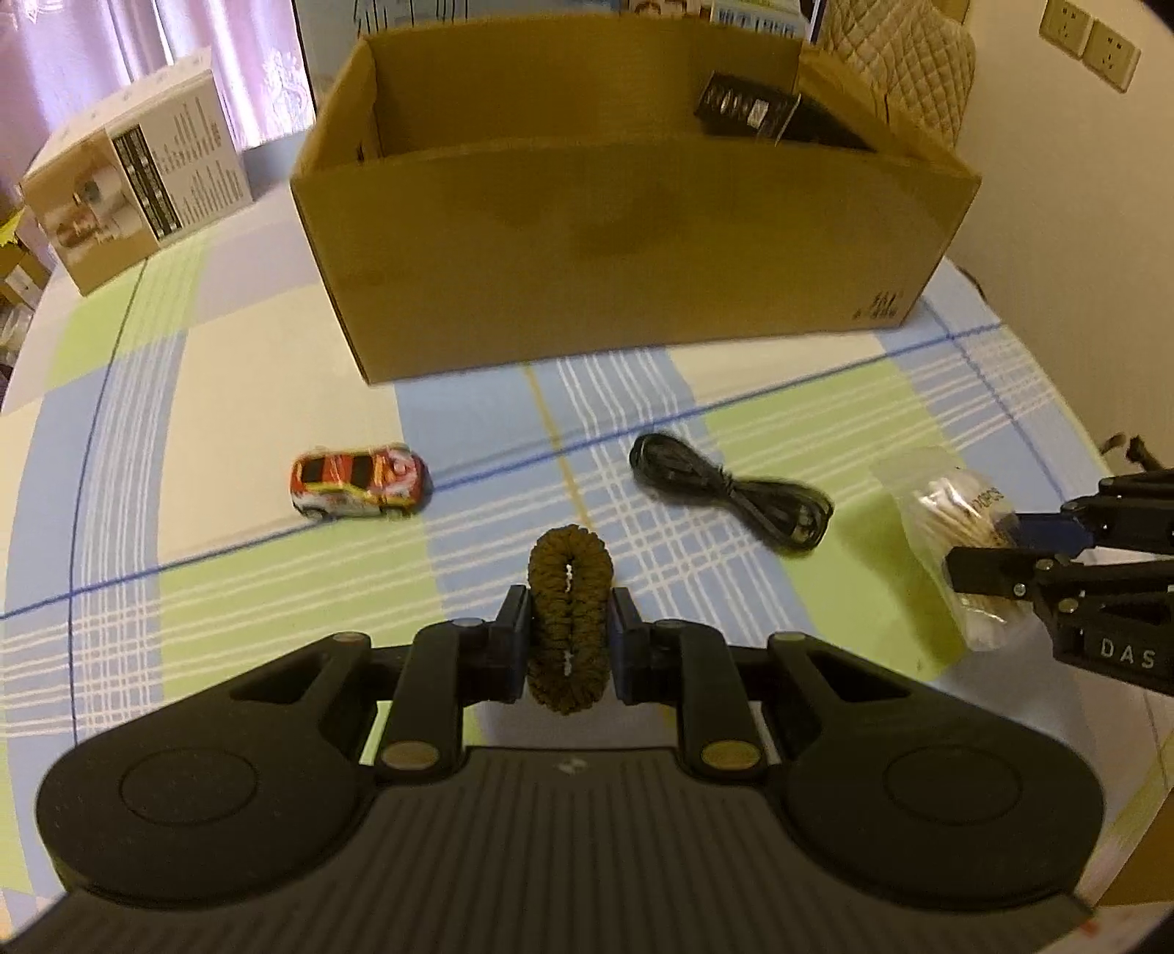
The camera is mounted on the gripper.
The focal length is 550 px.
Taking the open cardboard box at (630,243) as the fixed target, in which direction, right or left, must the smaller printed carton at (139,197) travel within the frame?
right
Answer farther or closer: relative to the camera, which way must the smaller printed carton at (139,197) move to reach the swab bag at (947,514)?
closer
To land on the smaller printed carton at (139,197), should the swab bag at (947,514) move up or down on screen?
up
